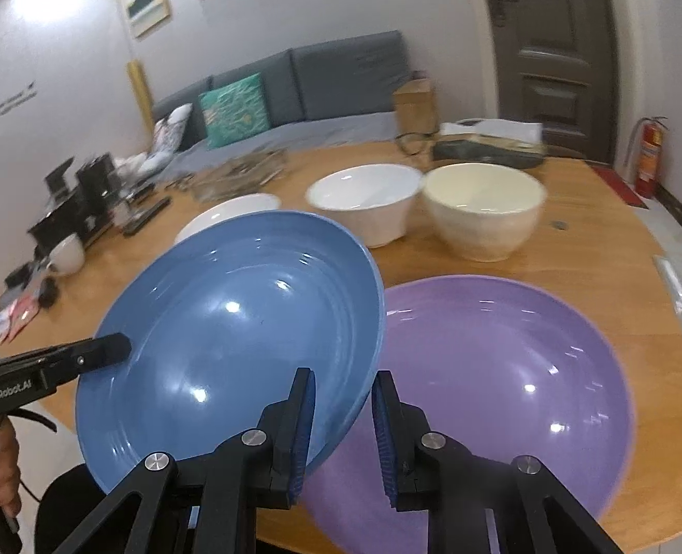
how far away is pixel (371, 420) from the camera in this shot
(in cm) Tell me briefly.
Maybe 17.9 centimetres.
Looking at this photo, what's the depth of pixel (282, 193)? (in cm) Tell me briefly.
About 50.8 centimetres.
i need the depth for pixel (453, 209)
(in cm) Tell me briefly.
The camera is 24.0 centimetres from pixel (453, 209).
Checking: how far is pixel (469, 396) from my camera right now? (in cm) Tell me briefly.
I'd say 17.4 centimetres.
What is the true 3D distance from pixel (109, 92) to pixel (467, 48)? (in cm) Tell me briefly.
Looks like 233.0 centimetres.
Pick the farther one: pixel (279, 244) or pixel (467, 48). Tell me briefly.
Pixel (467, 48) lies farther out.
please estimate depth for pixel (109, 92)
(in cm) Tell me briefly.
155.4 centimetres, roughly.
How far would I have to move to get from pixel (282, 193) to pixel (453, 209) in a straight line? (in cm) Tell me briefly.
The distance is about 33.6 centimetres.
